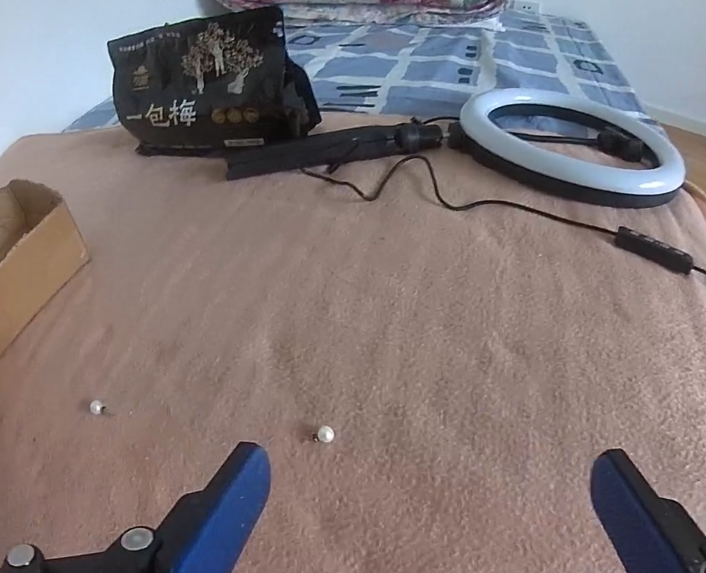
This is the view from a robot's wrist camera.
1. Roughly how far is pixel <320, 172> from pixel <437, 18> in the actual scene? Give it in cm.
74.6
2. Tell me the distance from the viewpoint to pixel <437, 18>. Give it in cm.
91.2
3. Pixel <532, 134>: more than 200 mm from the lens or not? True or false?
True
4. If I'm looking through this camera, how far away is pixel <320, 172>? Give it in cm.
41.8
